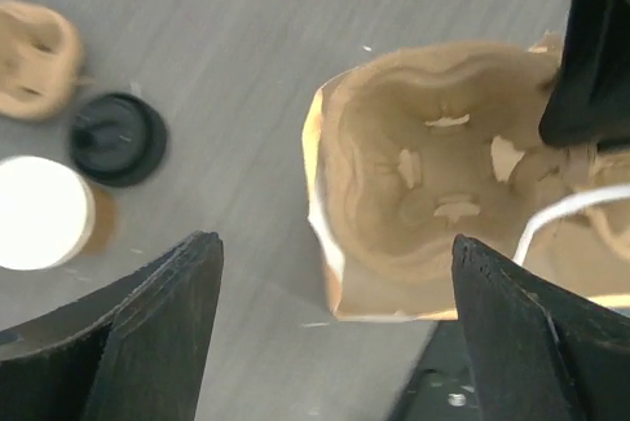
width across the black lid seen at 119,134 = 8.4 cm
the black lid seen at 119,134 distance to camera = 46.7 cm
